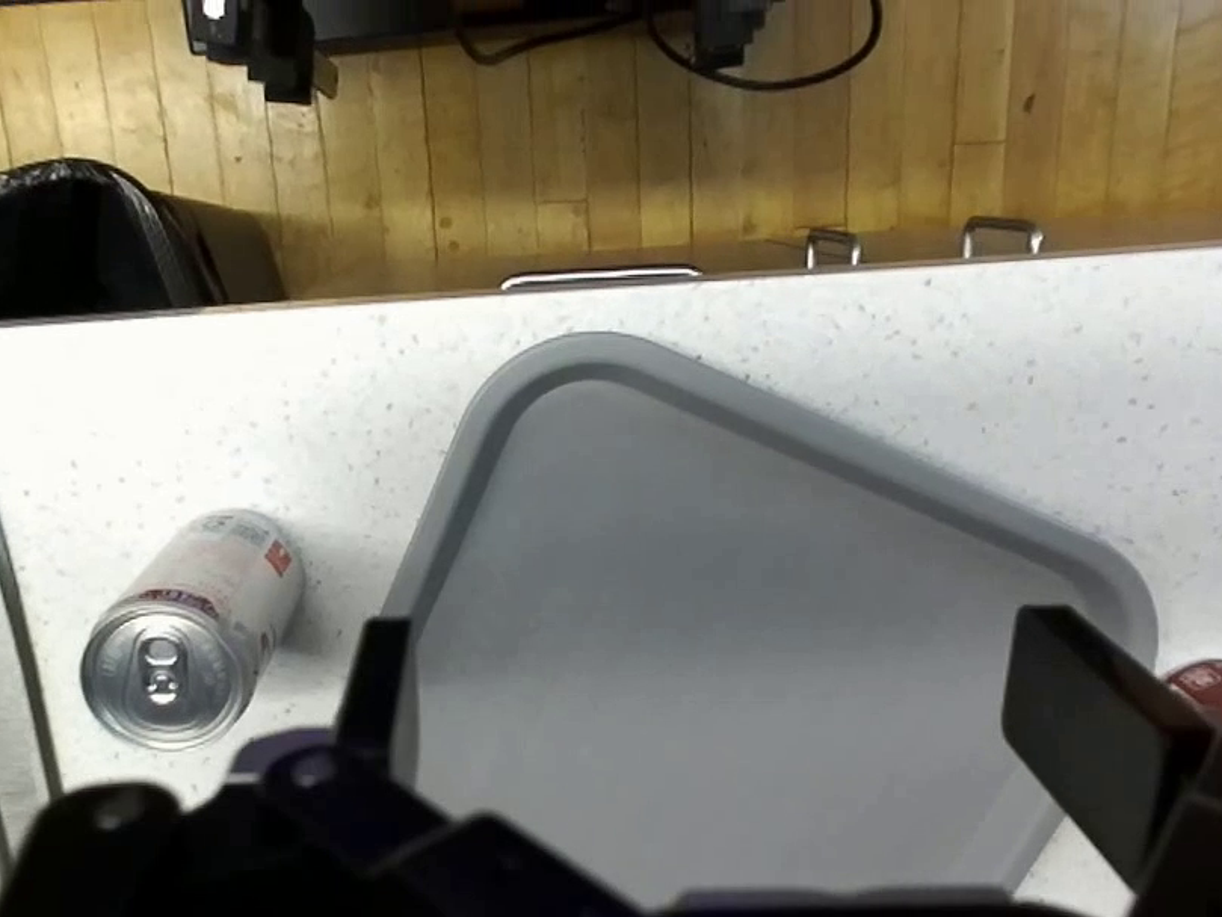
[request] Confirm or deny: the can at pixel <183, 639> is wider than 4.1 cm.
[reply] yes
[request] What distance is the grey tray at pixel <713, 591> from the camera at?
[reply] ~46.1 cm
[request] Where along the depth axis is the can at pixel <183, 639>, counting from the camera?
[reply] ~35.9 cm
